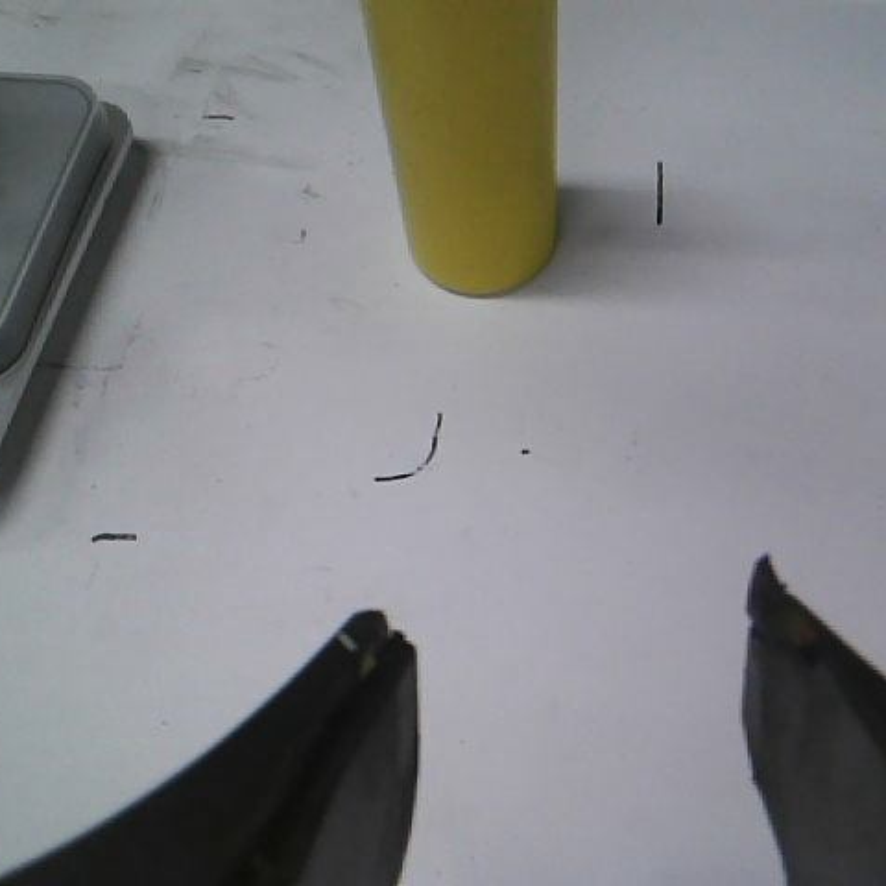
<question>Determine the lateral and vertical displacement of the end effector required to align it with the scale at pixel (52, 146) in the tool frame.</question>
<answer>The alignment correction needed for the scale at pixel (52, 146) in the gripper's own frame is 0.208 m to the left and 0.045 m up.</answer>
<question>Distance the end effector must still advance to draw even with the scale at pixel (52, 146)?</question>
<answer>Ignoring sideways offset, the scale at pixel (52, 146) is ahead of the fingertips along the gripper's pointing direction by 0.284 m.</answer>
